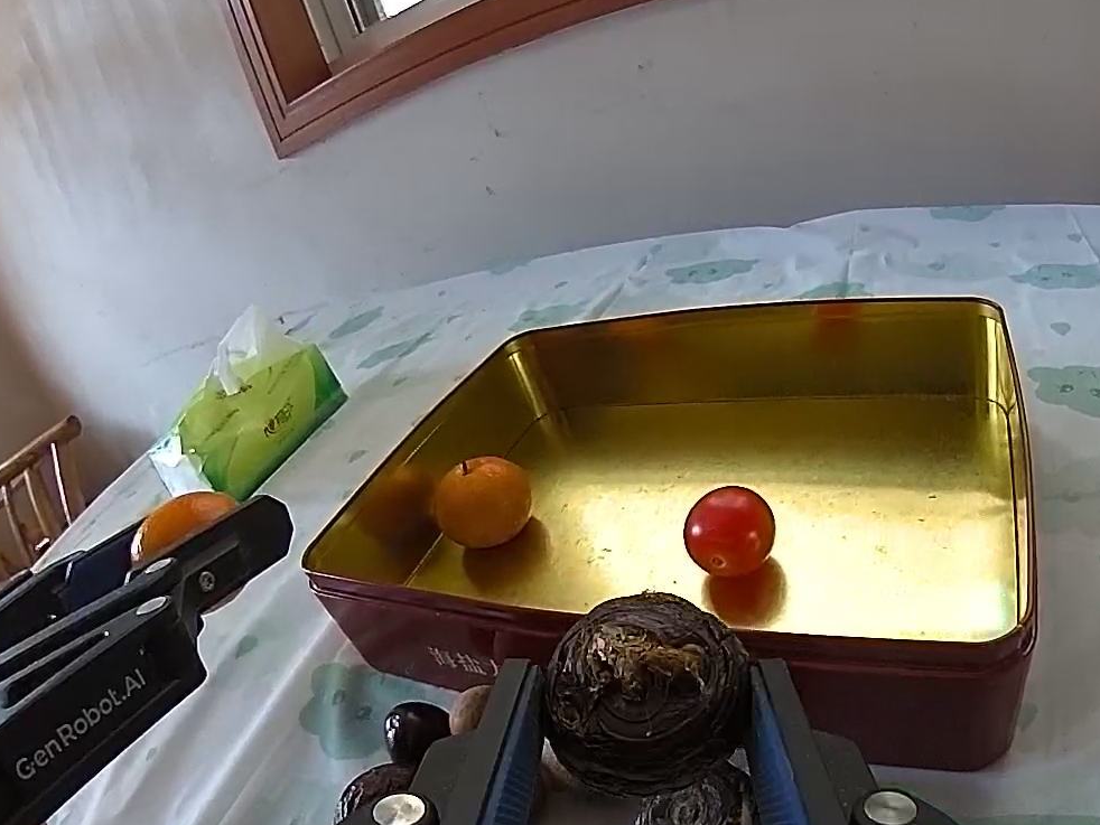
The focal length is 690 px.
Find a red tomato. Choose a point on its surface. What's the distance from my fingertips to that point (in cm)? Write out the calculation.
Where the fingertips would meet: pixel (650, 694), depth: about 12.9 cm
Red tomato: pixel (732, 527), depth: about 22.2 cm
Ahead = object depth - fingertip depth = 22.2 - 12.9 = 9.3 cm
Right of the fingertips: about 2.7 cm
Down from the fingertips: about -2.9 cm
Distance = sqrt(ahead^2 + right^2 + down^2) = sqrt(9.3^2 + 2.7^2 + (-2.9)^2) = 10.1 cm
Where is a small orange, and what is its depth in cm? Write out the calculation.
Pixel: (482, 497)
Edges: (432, 502), (531, 502)
Span in the image = 531 - 432 = 99 px
Physical span: about 4.1 cm
Depth = focal length * physical span / span in the image = 690 * 4.1 / 99 = 28.6 cm
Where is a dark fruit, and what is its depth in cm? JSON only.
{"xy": [644, 700], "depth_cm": 10.8}
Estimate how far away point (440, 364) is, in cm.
48.4
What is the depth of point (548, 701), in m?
0.11
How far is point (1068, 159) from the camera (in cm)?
47.9
